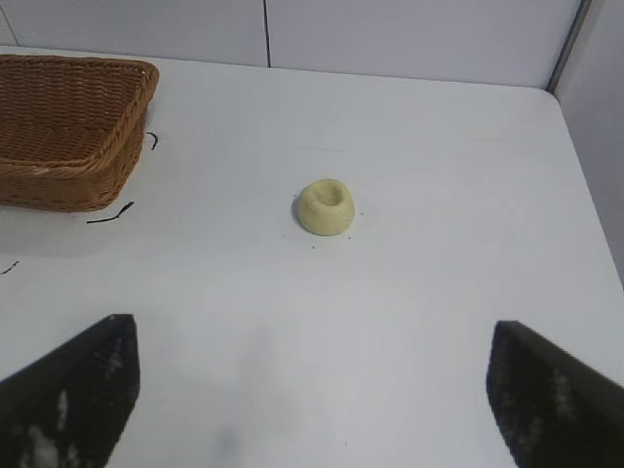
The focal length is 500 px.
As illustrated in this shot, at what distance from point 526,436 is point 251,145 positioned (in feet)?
1.706

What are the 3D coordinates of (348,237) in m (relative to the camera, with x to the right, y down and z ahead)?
(0.033, 0.014, 0.487)

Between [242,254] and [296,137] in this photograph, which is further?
[296,137]

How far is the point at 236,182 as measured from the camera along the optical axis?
1.789 feet

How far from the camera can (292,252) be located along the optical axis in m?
0.473

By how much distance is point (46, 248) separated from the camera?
1.566 ft

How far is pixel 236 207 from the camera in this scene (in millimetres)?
518

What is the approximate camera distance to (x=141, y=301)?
43.4 centimetres

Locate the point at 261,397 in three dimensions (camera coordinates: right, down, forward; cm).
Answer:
(-4.0, 12.9, 37.2)

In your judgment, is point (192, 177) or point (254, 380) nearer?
point (254, 380)

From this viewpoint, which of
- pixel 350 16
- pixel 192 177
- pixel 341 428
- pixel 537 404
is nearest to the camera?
pixel 537 404

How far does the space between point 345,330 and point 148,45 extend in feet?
1.758

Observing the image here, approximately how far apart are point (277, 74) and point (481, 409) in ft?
1.709

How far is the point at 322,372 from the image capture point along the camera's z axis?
1.266ft

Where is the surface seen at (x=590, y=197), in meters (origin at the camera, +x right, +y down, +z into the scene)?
(0.289, -0.027, 0.530)

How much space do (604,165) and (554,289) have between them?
0.861ft

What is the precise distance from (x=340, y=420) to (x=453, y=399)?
85 mm

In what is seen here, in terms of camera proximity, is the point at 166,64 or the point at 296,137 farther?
the point at 166,64

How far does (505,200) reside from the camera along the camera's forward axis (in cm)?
52.6

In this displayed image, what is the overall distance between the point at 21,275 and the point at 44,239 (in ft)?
0.146

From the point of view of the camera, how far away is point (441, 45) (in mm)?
667

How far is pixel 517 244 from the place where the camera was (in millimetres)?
482

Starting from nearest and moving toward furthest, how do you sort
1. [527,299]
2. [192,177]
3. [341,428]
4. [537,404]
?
[537,404] → [341,428] → [527,299] → [192,177]
